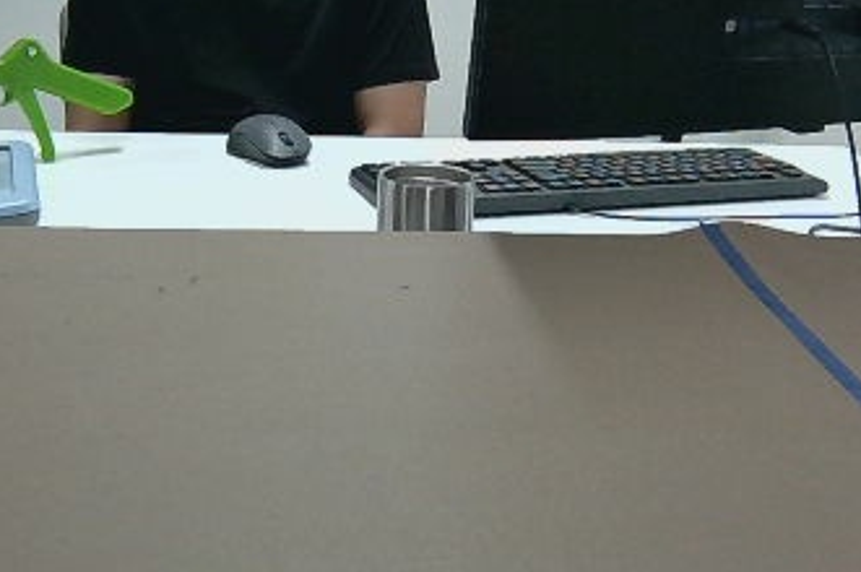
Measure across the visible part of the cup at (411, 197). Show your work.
True span ≈ 5.6 cm
Edge pixels: (378, 197), (474, 197)
Apparent span = 474 − 378 = 96 px
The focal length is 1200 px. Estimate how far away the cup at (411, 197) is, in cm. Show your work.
Distance from the camera = focal length × true span / apparent span = 1200 × 5.6 / 96 = 70.0 cm
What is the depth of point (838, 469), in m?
0.416
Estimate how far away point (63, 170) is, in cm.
116.0
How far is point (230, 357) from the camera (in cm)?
48.7
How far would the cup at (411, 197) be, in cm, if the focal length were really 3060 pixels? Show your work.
Distance from the camera = focal length × true span / apparent span = 3060 × 5.6 / 96 = 178.5 cm
